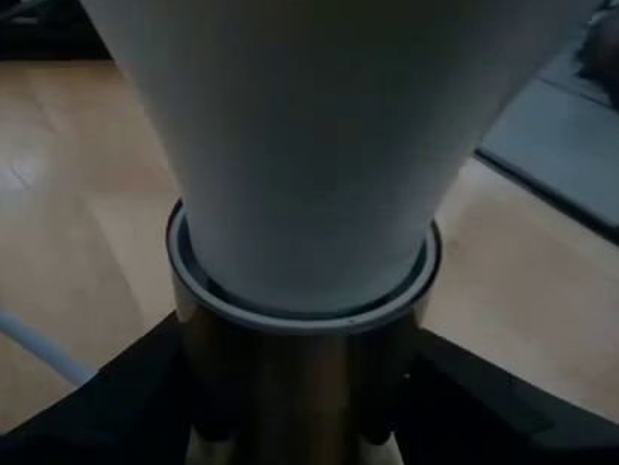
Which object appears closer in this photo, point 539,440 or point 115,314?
point 539,440

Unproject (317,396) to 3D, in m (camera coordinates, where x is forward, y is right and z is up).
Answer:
(0.071, 0.001, -0.024)

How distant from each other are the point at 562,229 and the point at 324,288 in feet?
0.823

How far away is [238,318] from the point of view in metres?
0.064

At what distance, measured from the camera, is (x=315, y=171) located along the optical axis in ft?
0.163

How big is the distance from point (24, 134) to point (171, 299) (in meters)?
0.138

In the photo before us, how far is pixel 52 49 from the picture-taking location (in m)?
0.319

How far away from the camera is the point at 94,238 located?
182 millimetres

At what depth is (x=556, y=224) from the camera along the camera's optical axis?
28.0cm

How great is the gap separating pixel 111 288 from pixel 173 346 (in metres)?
0.092

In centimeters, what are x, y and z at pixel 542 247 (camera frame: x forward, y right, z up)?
(25.6, 11.3, -0.8)

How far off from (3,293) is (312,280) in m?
0.135

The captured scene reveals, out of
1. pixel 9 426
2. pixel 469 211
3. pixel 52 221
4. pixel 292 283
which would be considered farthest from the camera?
pixel 469 211

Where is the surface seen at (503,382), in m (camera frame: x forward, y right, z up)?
(0.075, 0.028, -0.022)

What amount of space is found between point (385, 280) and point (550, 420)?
2.7 cm

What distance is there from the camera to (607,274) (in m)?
0.249

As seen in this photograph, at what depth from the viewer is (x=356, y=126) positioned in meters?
0.047

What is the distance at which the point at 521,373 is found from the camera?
0.584 feet

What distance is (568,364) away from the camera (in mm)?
188

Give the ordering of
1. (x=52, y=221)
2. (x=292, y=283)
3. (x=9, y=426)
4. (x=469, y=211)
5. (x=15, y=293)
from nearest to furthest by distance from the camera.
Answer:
(x=292, y=283) < (x=9, y=426) < (x=15, y=293) < (x=52, y=221) < (x=469, y=211)

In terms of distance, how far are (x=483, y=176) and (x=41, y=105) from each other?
0.263 meters

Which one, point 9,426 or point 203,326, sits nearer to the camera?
point 203,326

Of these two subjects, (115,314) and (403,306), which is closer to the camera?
(403,306)
